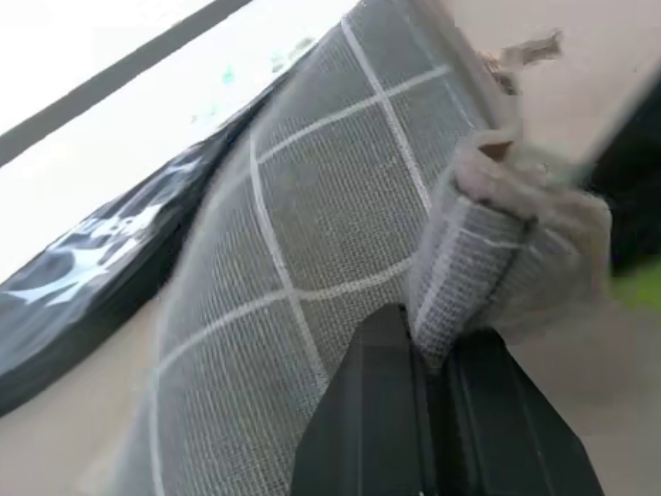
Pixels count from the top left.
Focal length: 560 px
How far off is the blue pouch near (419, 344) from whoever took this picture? Can't see any blue pouch
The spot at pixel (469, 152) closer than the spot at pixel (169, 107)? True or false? True
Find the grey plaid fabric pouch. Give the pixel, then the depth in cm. (279, 321), 10.8 centimeters
